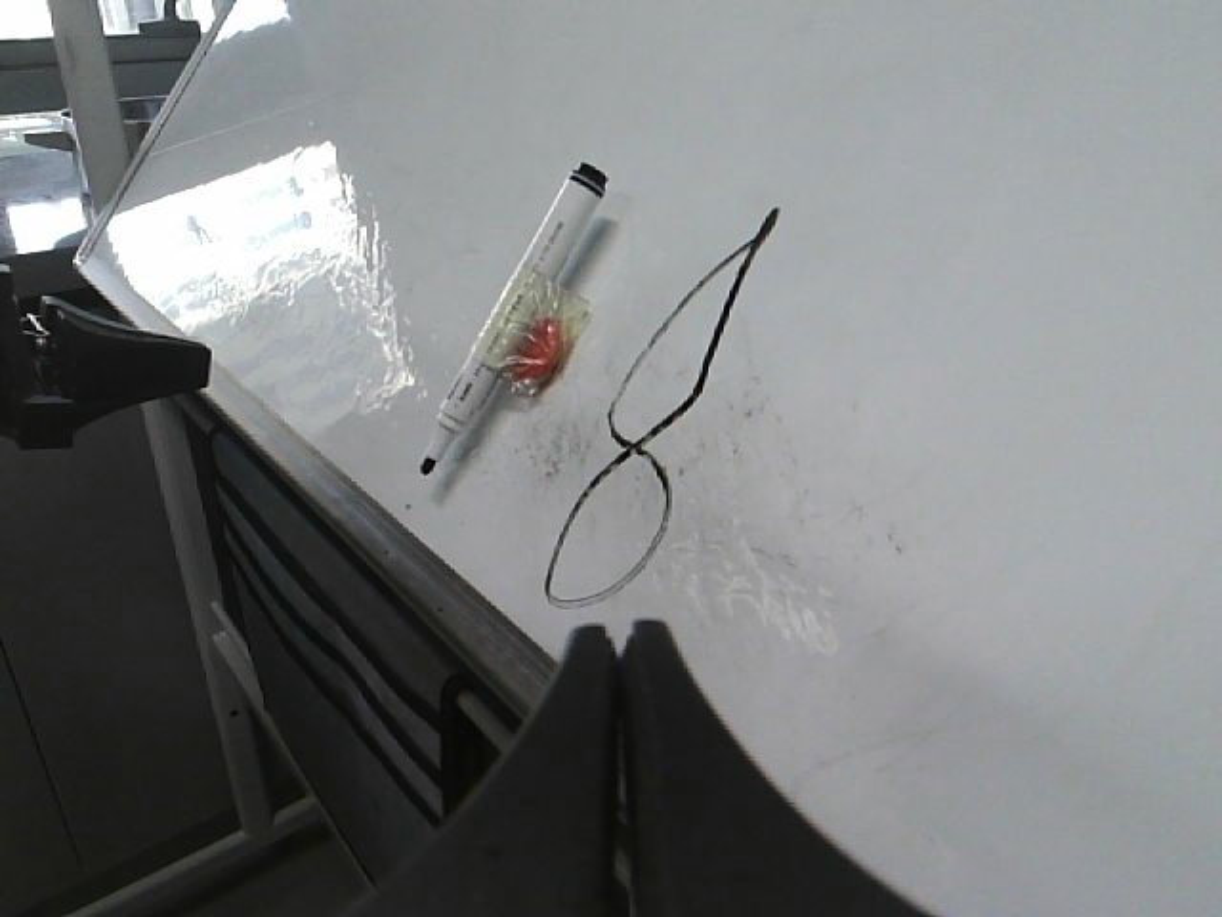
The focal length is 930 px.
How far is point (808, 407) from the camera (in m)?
0.29
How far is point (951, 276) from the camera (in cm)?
27.5
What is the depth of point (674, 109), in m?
0.38
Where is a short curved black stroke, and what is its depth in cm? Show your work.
Position in the image: (631, 447)
Edges: (583, 604), (719, 261)
Size in the image = √((719 - 583)² + (604 - 261)²) = 369 px
True size ≈ 13.1 cm
Depth = focal length · true size / size in the image = 930 · 13.1 / 369 = 33.0 cm
